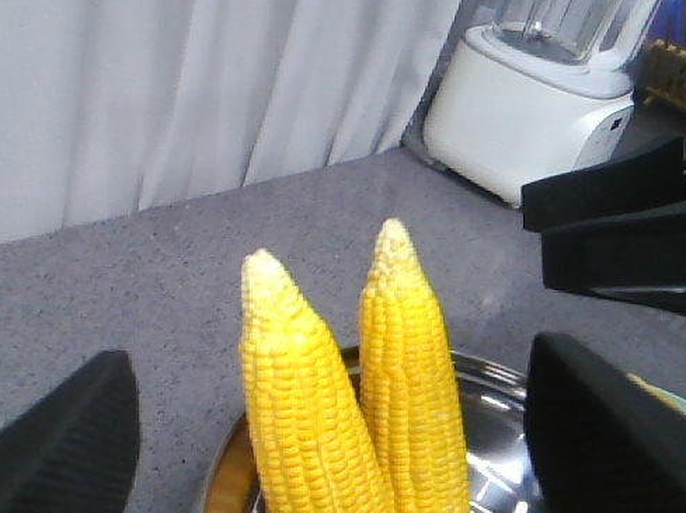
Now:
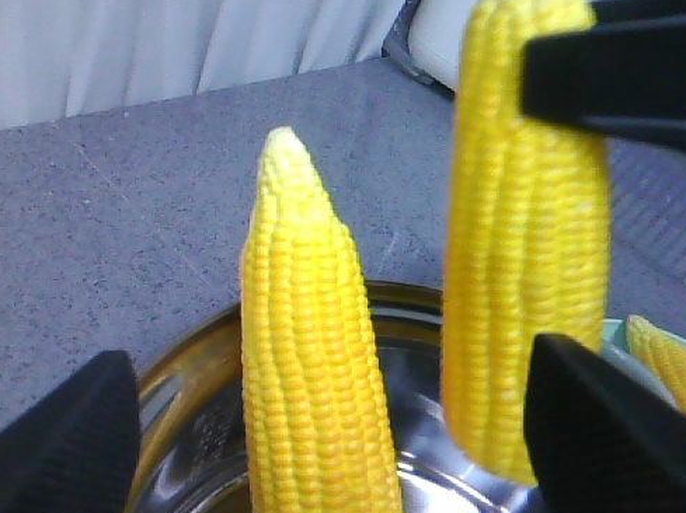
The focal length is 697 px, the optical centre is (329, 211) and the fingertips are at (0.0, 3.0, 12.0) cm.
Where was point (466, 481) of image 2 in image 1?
[479, 502]
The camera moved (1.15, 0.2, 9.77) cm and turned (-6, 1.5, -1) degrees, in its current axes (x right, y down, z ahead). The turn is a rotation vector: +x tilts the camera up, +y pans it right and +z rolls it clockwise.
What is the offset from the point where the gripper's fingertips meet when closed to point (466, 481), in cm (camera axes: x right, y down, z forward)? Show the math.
In image 1: (479, 502)
Lens distortion: small
Without the rotation = (479, 502) rotated by (6, -1.5, 1) degrees = (451, 421)
Disparity in y = 421 - 481 = -60 px
Pixels from centre = 421 - 211 = 210 px
Depth = (focal length * move down - pixels from centre * move ahead) / disparity = (697 * 0.2 - 210 * 9.77) / (-60) = (139.4 - 2051.7) / (-60) = -1912.3 / (-60) = 31.9 cm
Right of the camera = (x - centre x) * depth / focal length = (466 - 329) * 31.9 / 697 = 6.3 cm
Down from the camera = (y - centre y) * depth / focal length = (481 - 211) * 31.9 / 697 = 12.4 cm
Offset = (right, down, depth) - fingertips = (6.3, 12.4, 31.9) - (0.0, 3.0, 12.0) = (6.3, 9.4, 19.9) cm
Would the fingertips close on that exact spot? no
